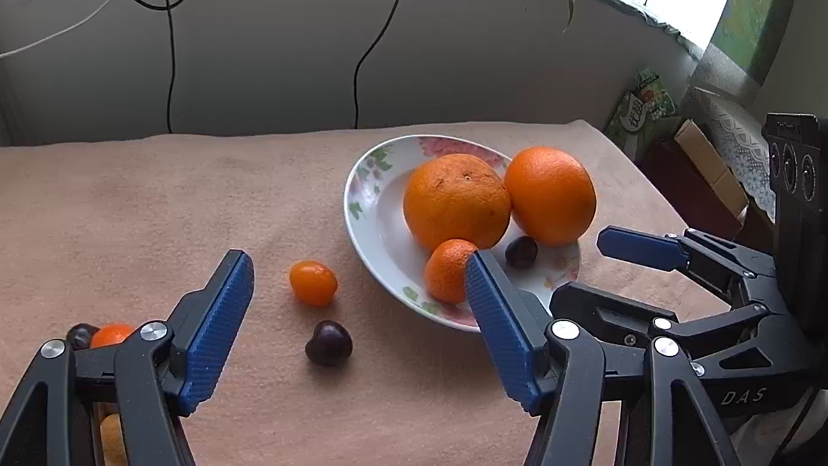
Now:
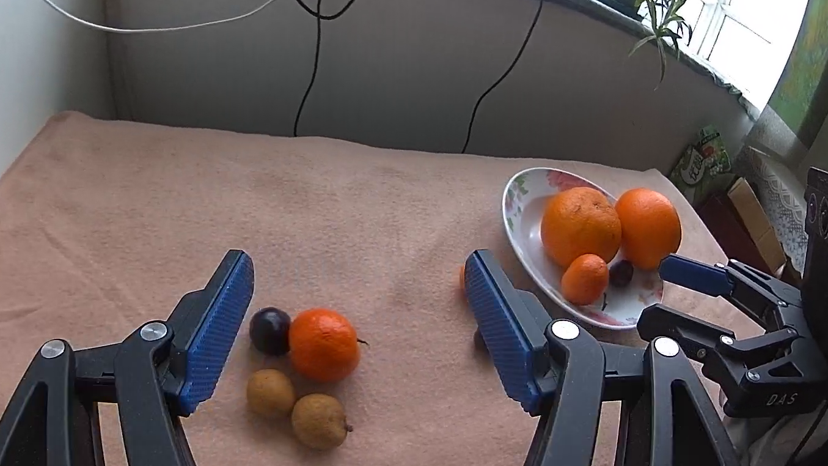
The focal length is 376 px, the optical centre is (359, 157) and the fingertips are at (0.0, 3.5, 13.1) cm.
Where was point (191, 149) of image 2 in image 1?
[42, 167]
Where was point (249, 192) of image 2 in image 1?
[86, 204]
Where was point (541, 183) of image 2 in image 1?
[413, 153]
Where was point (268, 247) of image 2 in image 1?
[96, 259]
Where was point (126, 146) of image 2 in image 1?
out of view
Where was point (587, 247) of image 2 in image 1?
[454, 230]
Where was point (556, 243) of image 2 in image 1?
[418, 226]
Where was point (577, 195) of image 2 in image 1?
[442, 165]
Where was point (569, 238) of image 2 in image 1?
[430, 221]
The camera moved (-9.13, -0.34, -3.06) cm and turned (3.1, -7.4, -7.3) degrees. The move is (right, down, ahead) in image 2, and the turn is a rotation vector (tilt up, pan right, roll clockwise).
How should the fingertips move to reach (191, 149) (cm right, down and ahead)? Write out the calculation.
In image 1: (42, 167)
Lens distortion: too large to triangulate
Depth ≈ 29.7 cm
Right of the camera ≈ -14.2 cm
Down from the camera ≈ -0.7 cm
From the fingertips = (right, down, depth) - fingertips = (-14.2, -0.7, 29.7) - (0.0, 3.5, 13.1) = (-14.2, -4.2, 16.6) cm
Between the fingers? no
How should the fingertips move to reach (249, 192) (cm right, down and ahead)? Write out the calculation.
In image 1: (86, 204)
Lens distortion: too large to triangulate
Depth ≈ 27.7 cm
Right of the camera ≈ -8.3 cm
Down from the camera ≈ 2.6 cm
From the fingertips = (right, down, depth) - fingertips = (-8.3, 2.6, 27.7) - (0.0, 3.5, 13.1) = (-8.3, -0.9, 14.6) cm
Between the fingers? no
